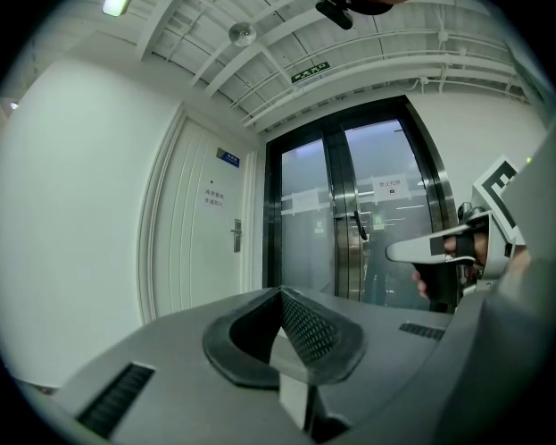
The camera sees point <234, 222> at a depth of 1341 mm.
Going straight from point <162, 278> to the white panelled door at <201, 250> covers 374 mm.
Between point <162, 278> and point <359, 297>, the one closer to the camera is point <162, 278>.
Taking point <207, 287> as the reference, point <218, 136> is farther away by 192 mm.
